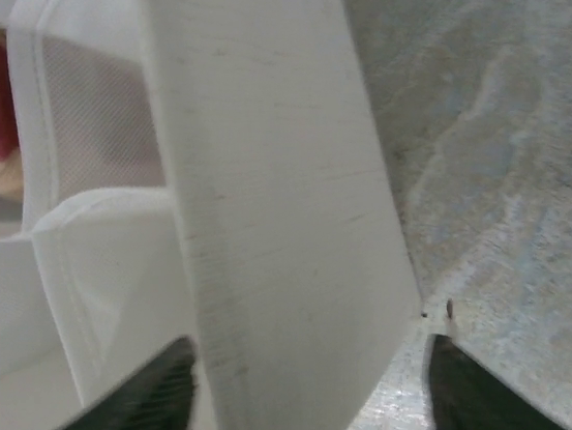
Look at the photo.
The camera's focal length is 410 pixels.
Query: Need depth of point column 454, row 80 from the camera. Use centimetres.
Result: 14.2cm
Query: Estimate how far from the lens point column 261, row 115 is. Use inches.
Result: 3.8in
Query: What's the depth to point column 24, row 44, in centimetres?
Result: 13.4cm
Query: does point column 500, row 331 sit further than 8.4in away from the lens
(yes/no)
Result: no
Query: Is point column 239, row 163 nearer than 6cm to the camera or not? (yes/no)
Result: no
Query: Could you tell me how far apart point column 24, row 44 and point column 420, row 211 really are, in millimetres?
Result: 149mm
